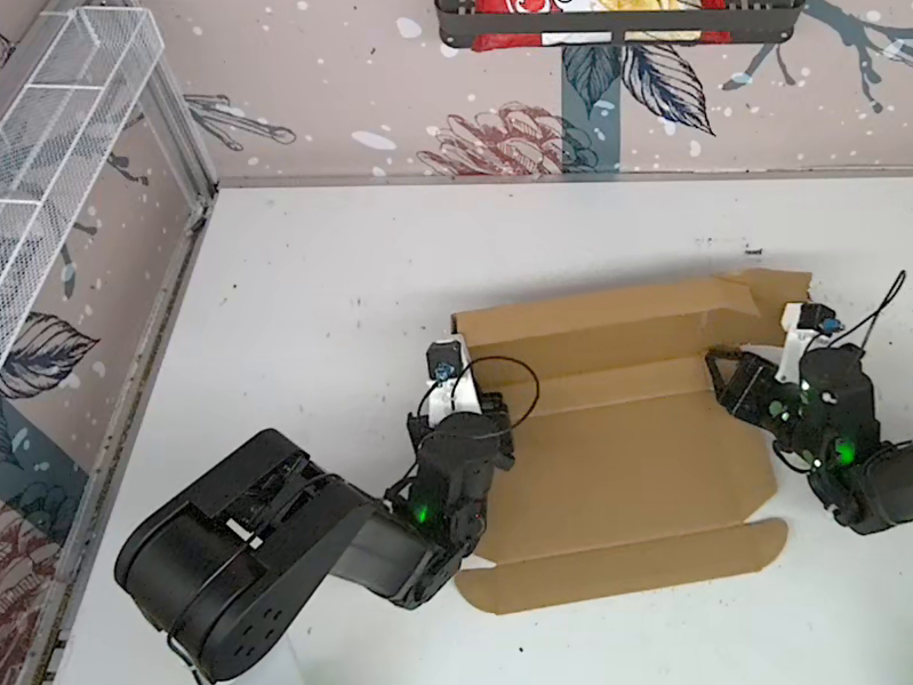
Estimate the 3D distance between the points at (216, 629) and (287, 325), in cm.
64.8
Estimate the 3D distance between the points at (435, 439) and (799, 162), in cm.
78.0
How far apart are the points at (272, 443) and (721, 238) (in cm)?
75.1
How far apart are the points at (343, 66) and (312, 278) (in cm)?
29.2
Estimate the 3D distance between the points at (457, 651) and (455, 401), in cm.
26.0
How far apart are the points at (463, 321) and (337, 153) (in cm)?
50.5
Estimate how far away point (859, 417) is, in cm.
76.2
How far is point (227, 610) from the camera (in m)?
0.456
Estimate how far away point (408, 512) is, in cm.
73.4
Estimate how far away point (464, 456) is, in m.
0.708
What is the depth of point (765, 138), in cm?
122.9
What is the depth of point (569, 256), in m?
1.136
